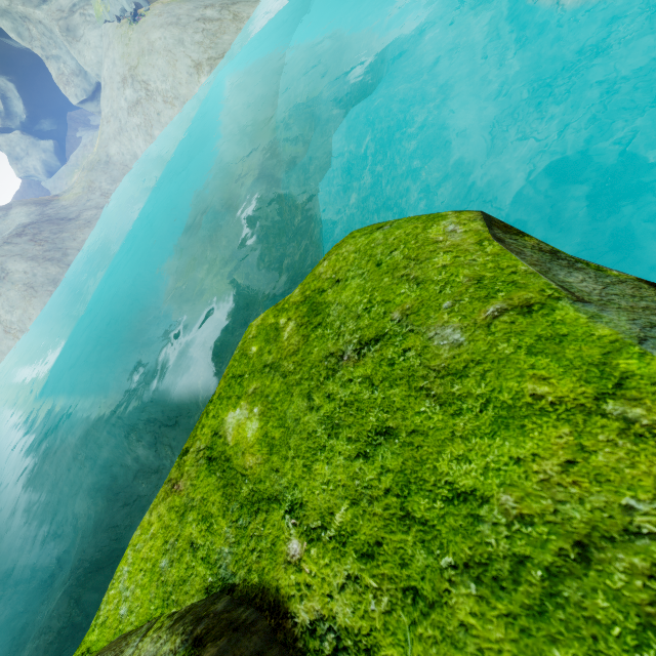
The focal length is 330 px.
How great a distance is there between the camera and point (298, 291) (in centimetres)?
156

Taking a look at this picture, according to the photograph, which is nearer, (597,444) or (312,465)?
(597,444)

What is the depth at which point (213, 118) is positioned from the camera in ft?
95.9

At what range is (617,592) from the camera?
1.90 feet

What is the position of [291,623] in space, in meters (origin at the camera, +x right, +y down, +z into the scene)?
(-0.11, 0.88, 0.98)

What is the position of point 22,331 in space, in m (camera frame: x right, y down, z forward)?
(-23.70, 0.28, 25.41)

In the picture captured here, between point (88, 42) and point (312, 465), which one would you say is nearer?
point (312, 465)

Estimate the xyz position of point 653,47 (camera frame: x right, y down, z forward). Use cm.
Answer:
(478, -412, 482)

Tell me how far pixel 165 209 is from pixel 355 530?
31197mm

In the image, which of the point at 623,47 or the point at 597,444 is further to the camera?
the point at 623,47

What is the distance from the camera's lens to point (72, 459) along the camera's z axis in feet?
71.7

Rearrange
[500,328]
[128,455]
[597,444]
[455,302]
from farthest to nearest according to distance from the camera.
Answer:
[128,455] → [455,302] → [500,328] → [597,444]

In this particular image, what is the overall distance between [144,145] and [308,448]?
4063 centimetres

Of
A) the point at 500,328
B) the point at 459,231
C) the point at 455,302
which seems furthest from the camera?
the point at 459,231

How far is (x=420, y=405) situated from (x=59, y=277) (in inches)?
1338

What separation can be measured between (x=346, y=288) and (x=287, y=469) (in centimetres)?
74

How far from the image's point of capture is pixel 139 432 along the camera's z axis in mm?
21078

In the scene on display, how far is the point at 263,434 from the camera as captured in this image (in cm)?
138

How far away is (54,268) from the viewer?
2680 centimetres

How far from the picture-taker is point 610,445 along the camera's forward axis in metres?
0.70

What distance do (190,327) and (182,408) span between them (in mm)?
5403

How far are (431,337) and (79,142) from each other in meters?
68.2

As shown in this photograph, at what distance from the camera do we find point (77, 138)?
166 ft
